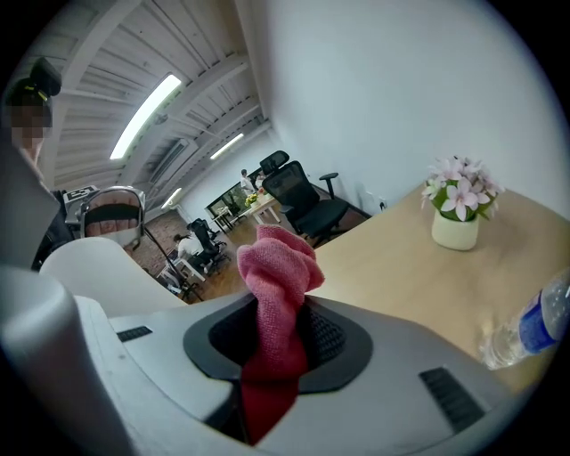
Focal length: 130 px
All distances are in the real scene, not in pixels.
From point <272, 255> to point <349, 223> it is one hundred sixty-nine centimetres.
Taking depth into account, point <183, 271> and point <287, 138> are three hundred ninety-eight centimetres apart.
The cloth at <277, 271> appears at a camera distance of nine centimetres.
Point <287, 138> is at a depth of two hundred eighty-two centimetres.
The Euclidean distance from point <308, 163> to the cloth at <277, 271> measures two hundred eighty-two centimetres.
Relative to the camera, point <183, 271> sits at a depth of two hundred sixty-six centimetres.
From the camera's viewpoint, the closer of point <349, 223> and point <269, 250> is point <269, 250>.
